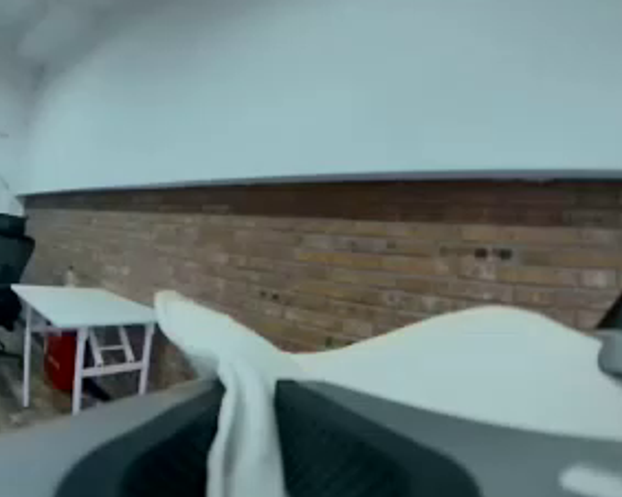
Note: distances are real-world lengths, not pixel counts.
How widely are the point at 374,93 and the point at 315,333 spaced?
883 millimetres

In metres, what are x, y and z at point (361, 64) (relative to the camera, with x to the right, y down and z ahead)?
(0.200, -0.656, 1.104)

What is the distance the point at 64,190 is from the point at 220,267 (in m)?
1.80

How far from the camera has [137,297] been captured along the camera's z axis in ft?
5.78

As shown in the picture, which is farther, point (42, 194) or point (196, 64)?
point (42, 194)

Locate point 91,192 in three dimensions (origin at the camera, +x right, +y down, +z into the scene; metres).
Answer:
(-1.683, -0.419, 2.171)

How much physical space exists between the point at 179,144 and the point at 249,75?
50.0 centimetres

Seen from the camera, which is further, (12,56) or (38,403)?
(12,56)

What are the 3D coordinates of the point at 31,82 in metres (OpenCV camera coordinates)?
(-3.407, -2.058, 2.902)

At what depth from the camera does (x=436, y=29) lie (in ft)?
3.22

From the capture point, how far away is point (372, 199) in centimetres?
119.0

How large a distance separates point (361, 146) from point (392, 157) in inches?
4.50

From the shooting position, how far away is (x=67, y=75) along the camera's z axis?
2.55 metres

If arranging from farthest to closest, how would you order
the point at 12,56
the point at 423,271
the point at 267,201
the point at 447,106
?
1. the point at 12,56
2. the point at 267,201
3. the point at 423,271
4. the point at 447,106

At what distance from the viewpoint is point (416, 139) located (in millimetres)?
998

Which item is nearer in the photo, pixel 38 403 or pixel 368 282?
pixel 368 282

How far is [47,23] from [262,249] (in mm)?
3369

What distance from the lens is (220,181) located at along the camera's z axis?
1.38 meters

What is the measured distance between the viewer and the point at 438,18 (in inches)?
38.47

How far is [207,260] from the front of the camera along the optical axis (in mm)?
1531

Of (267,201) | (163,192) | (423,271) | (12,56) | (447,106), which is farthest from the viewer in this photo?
(12,56)

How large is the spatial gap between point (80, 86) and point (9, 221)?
1369 mm

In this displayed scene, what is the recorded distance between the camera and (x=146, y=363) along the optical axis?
4.788 feet
